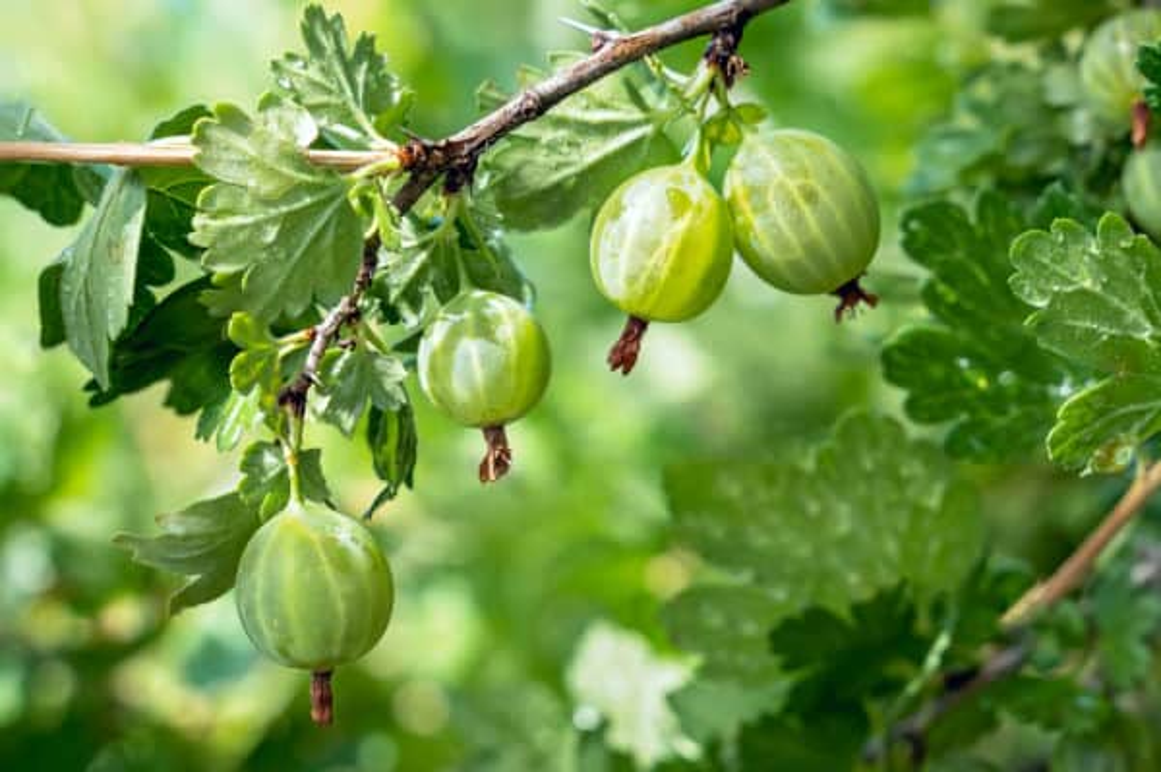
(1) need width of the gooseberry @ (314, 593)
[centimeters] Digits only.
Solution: 1.7
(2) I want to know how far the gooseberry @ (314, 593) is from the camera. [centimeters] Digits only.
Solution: 25.0
